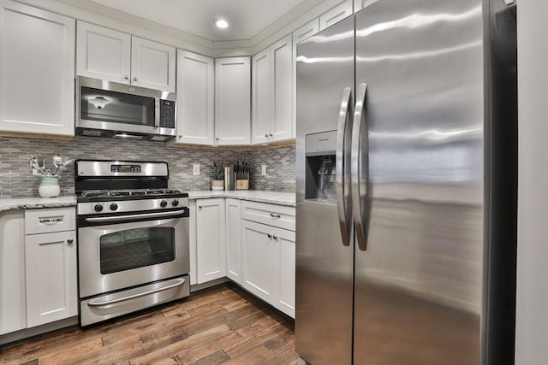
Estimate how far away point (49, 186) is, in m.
2.16
